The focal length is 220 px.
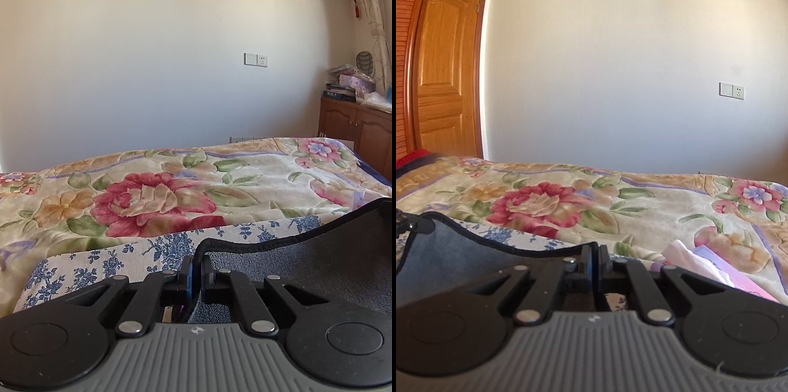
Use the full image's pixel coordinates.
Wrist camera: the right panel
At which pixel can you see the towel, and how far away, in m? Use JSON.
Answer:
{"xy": [452, 259], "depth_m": 0.194}

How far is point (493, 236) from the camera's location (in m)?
0.39

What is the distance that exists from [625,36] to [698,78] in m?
0.55

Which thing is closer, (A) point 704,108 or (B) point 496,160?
(A) point 704,108

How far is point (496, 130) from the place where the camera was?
1.77 m

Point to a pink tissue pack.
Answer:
(723, 268)

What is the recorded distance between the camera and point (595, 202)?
1.913ft

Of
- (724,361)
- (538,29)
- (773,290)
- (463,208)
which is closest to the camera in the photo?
(724,361)

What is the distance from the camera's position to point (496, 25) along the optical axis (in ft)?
4.57

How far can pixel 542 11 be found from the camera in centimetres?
124.7

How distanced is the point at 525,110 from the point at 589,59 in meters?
0.64

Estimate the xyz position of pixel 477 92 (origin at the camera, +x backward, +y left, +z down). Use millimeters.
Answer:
(-1615, 1003, -911)

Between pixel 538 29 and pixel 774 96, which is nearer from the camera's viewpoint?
pixel 774 96

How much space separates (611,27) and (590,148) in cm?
89.0

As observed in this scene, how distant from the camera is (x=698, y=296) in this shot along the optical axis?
61 mm

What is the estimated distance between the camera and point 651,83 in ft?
4.13

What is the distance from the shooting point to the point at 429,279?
0.607 ft

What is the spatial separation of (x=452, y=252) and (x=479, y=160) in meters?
0.88

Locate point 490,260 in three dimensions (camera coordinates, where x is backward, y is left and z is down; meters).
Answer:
(-0.191, 0.097, 0.061)
